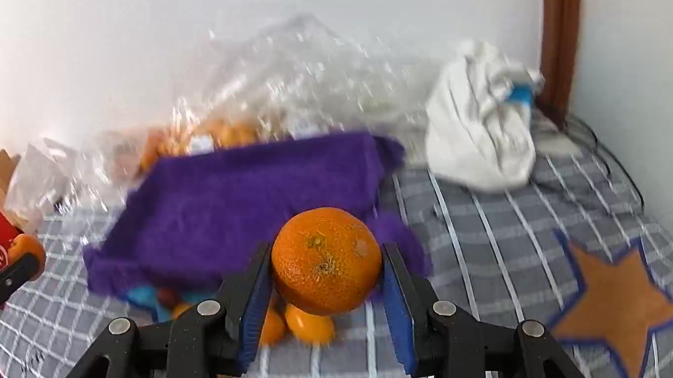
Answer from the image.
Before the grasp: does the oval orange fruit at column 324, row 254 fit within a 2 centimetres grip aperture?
No
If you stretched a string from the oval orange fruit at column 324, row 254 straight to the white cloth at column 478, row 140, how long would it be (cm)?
25
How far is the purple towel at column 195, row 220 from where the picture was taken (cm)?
36
